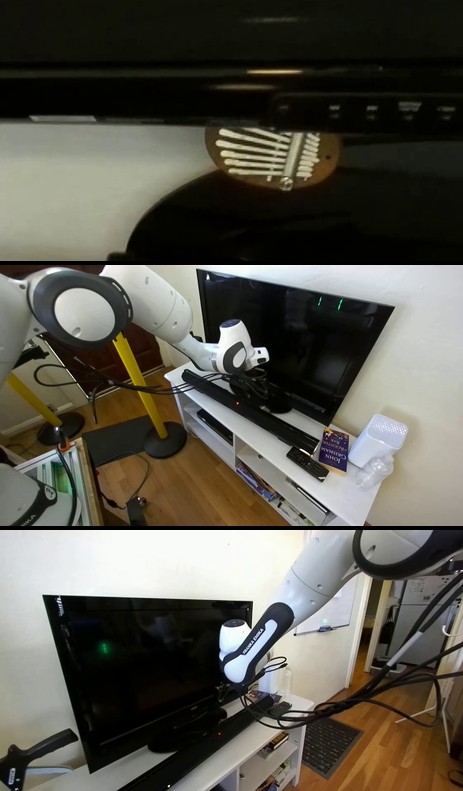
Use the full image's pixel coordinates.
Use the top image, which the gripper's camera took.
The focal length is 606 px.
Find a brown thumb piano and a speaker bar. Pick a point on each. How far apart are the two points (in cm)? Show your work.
Brown thumb piano: at (275, 158), depth ≈ 31.2 cm
Speaker bar: at (119, 18), depth ≈ 24.4 cm
Gap in the image plane ≈ 8.9 cm
Depth gap = 31.2 - 24.4 = 6.8 cm
Straight-line distance = sqrt(gap in the image plane^2 + depth gap^2) = sqrt(8.9^2 + 6.8^2) = 11.2 cm
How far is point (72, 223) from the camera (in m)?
0.41
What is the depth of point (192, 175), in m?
0.36
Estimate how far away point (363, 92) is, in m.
0.22
